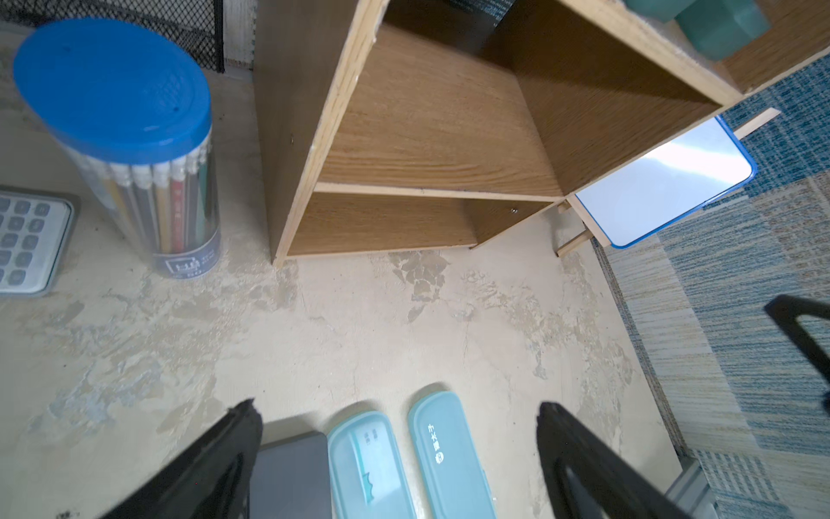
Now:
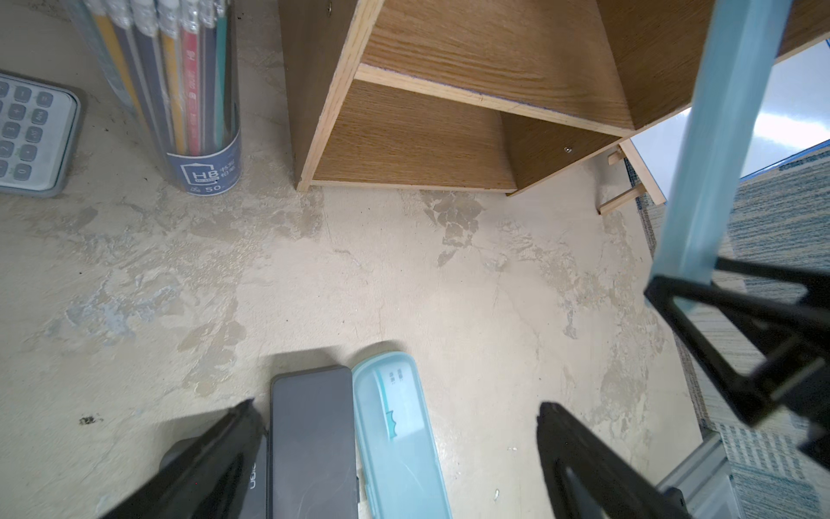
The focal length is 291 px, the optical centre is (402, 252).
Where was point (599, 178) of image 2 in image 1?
[554, 223]
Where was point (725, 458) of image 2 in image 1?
[707, 485]
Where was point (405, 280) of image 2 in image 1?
[377, 340]
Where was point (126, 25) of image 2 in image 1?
[127, 184]
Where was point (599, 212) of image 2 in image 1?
[557, 254]
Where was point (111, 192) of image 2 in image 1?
[98, 286]
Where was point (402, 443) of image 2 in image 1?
[379, 506]
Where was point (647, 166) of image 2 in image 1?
[591, 213]
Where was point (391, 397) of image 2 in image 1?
[367, 459]
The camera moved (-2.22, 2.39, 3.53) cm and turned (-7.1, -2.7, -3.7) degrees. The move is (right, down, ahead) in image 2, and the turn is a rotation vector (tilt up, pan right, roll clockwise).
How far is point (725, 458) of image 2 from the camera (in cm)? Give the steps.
Same point in image 1: (707, 485)
Lens distortion: small, but non-square pixels can throw off triangulation
Estimated depth ~ 56.0 cm
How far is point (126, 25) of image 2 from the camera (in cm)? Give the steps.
Same point in image 1: (127, 184)
Lens distortion: small, but non-square pixels can throw off triangulation
Estimated depth ~ 11.3 cm
